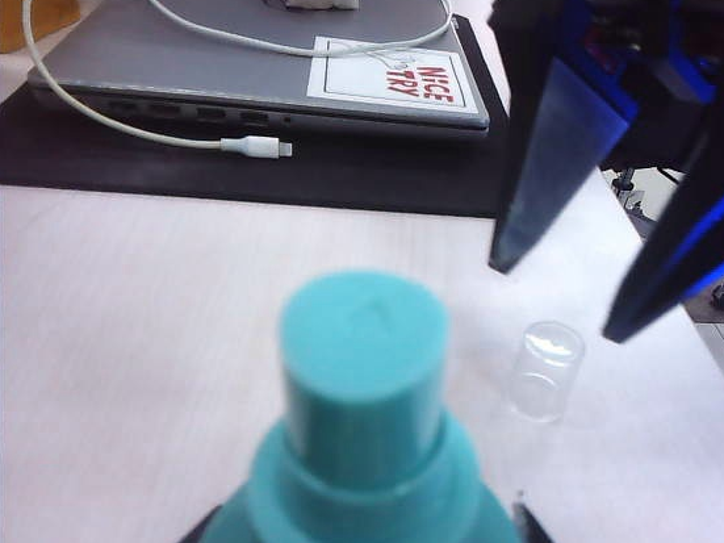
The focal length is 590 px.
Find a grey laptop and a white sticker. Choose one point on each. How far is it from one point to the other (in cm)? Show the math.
Grey laptop: at (129, 62), depth ≈ 30.0 cm
White sticker: at (406, 78), depth ≈ 33.5 cm
Difference across the image ≈ 13.8 cm
Depth difference = 33.5 - 30.0 = 3.5 cm
Total distance = √(difference across the image² + depth difference²) = √(13.8² + 3.5²) = 14.2 cm
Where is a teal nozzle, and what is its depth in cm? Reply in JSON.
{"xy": [362, 502], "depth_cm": 6.8}
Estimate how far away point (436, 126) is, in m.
0.307
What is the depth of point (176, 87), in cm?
28.8
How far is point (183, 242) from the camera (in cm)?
23.4
